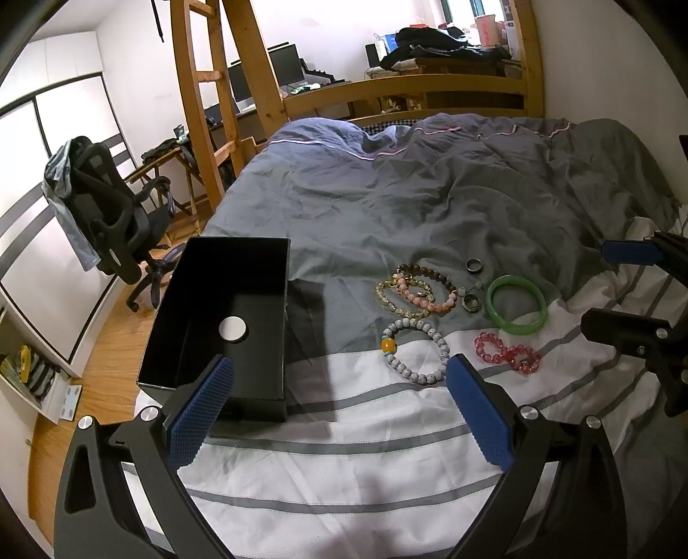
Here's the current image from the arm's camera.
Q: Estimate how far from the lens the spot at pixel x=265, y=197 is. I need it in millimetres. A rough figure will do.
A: I'd estimate 412 mm.
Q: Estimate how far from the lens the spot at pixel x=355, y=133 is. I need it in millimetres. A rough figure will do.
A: I'd estimate 588 mm.
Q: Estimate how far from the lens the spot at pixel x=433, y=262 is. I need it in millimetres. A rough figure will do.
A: I'd estimate 296 mm.
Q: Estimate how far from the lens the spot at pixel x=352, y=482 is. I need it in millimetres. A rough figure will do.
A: I'd estimate 158 mm.
